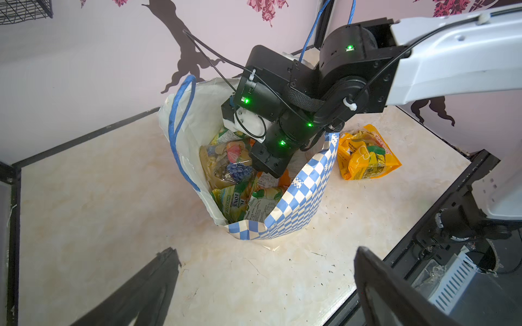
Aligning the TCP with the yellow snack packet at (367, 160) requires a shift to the right.
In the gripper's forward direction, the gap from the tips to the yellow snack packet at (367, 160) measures 0.338 meters.
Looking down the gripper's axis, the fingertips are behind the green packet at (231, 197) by 0.234 meters.
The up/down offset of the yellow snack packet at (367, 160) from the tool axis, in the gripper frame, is 0.125 meters down.
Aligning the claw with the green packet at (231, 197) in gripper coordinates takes 0.065 meters left and 0.151 meters down.
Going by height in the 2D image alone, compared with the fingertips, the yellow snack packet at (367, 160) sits higher.
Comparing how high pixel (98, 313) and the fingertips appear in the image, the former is lower.
